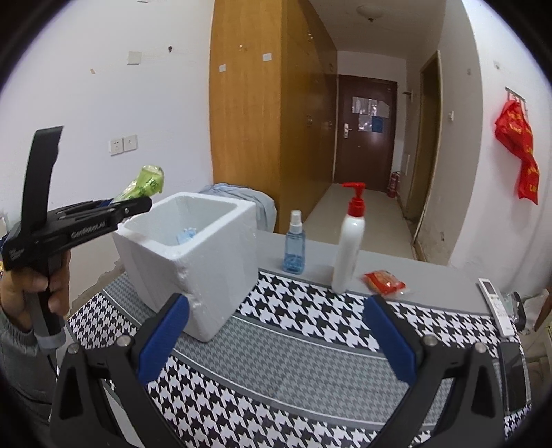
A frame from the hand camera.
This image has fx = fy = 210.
Along the viewing direction, how far away is the foam box located at column 193, row 255? Use inches.

8.6 in.

How far from the camera would you say the point at column 176, row 380 is? Use inches.

That's 8.4 in.

Please tell me the depth of the spray bottle located at column 295, row 244 as seen from the camera. Use inches.

Its depth is about 15.7 in.

how much further is the point at column 285, row 95 than the point at column 144, row 290 from the cam
Use inches.

The point at column 285, row 95 is farther by 35.9 in.

Estimate depth: the point at column 436, row 158. Use inches.

Looks like 56.0 in.

